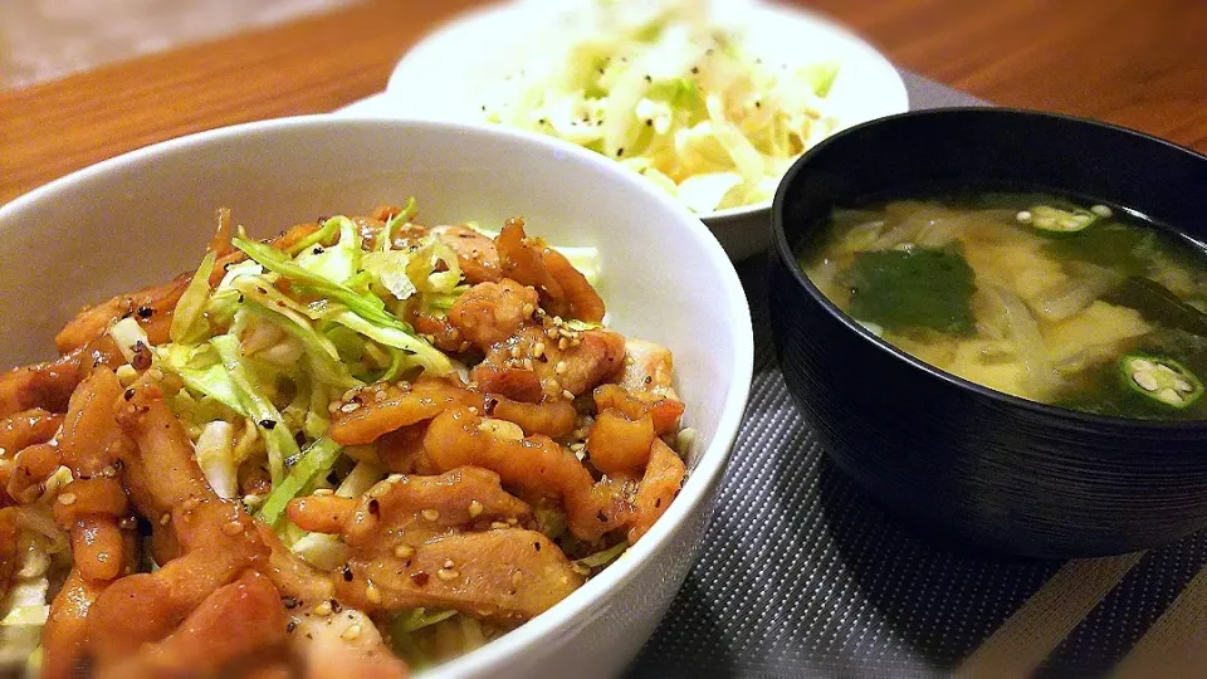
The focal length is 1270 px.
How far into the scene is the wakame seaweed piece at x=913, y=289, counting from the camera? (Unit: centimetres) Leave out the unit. 29.7
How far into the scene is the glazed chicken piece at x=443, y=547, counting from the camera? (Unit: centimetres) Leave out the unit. 22.1
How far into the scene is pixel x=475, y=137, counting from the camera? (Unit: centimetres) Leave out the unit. 29.9
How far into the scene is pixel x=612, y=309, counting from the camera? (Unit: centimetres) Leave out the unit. 30.0
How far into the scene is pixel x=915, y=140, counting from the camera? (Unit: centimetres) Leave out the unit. 31.4
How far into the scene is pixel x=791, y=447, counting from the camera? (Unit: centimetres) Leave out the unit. 30.4
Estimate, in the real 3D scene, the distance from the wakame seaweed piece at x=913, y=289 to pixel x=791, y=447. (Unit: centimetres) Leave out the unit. 4.7
